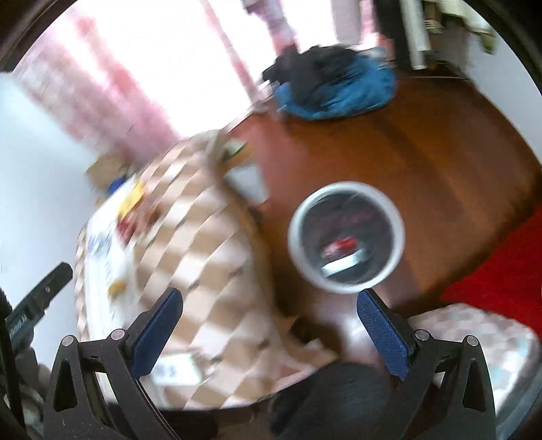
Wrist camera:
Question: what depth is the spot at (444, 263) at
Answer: 0.535 meters.

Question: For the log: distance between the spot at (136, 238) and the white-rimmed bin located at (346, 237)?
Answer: 0.556 meters.

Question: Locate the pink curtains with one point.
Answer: (112, 102)

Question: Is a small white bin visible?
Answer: Yes.

